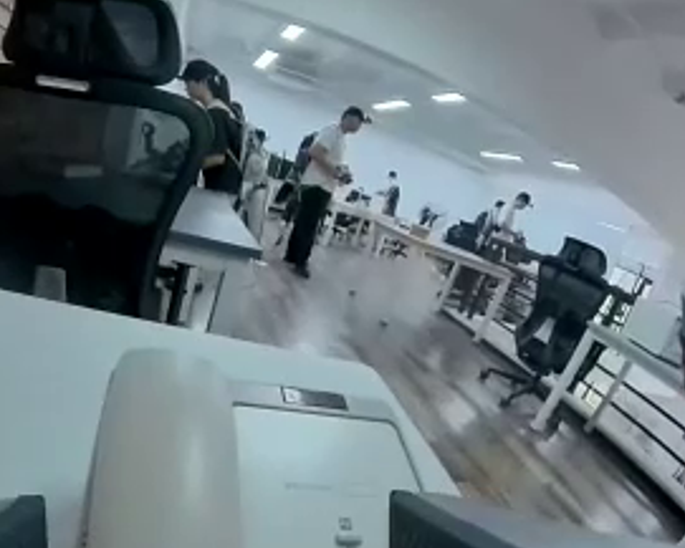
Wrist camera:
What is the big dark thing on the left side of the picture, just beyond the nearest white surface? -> A black mesh chair with a headrest
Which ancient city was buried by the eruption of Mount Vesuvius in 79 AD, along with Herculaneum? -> Pompeii
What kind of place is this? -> It looks like a large, bright indoor workspace with white tables and a shiny wood-look floor.
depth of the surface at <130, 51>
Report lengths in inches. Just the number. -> 21
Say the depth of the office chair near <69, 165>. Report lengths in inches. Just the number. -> 22
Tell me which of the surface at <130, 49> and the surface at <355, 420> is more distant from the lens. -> surface at <130, 49>
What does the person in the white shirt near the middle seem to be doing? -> Standing and holding something in their hands
